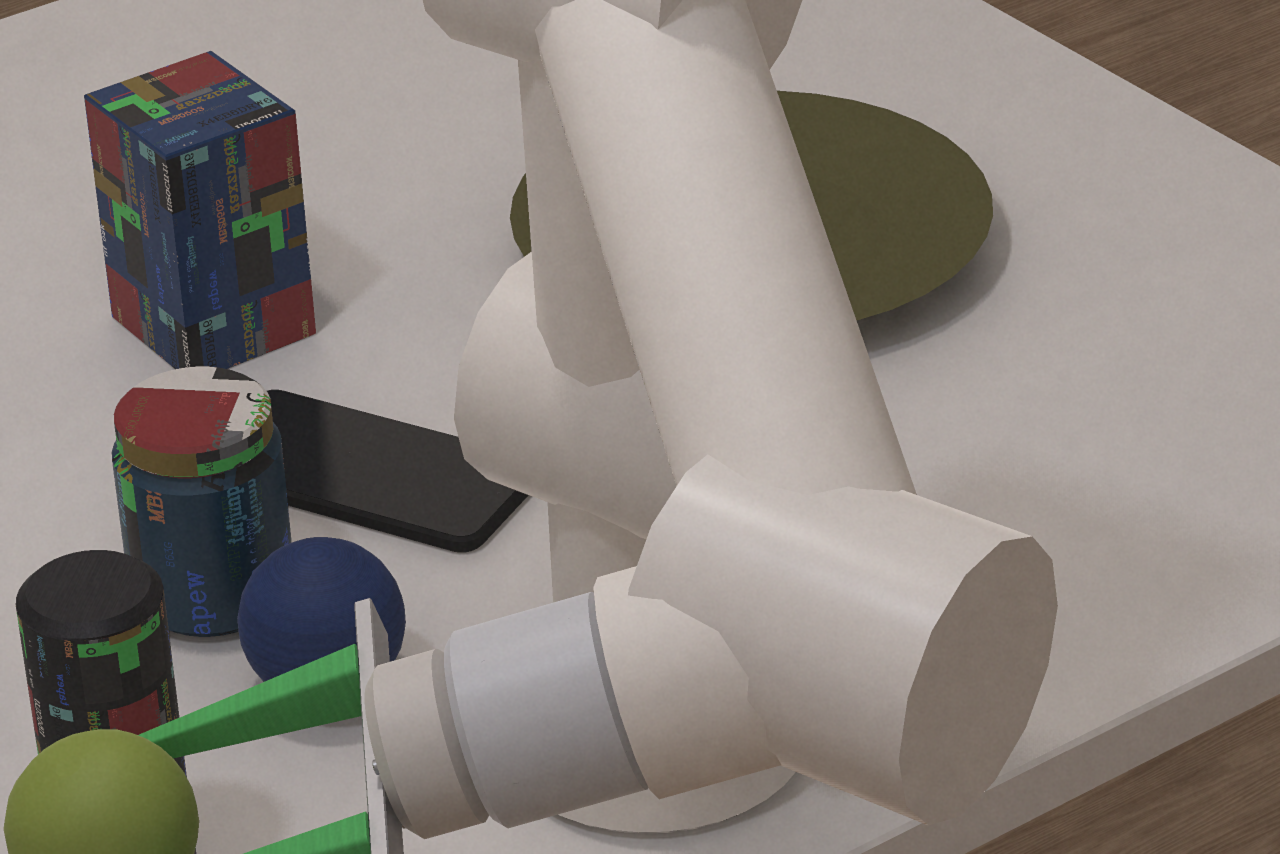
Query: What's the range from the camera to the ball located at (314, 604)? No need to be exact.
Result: Along the camera's viewing axis, the ball located at (314, 604) is 1.5 meters out.
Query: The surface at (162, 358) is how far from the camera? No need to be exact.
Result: The range from the camera to the surface at (162, 358) is 1.8 meters.
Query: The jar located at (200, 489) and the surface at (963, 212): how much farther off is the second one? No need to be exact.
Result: The offset in depth of the surface at (963, 212) relative to the jar located at (200, 489) is 0.3 meters.
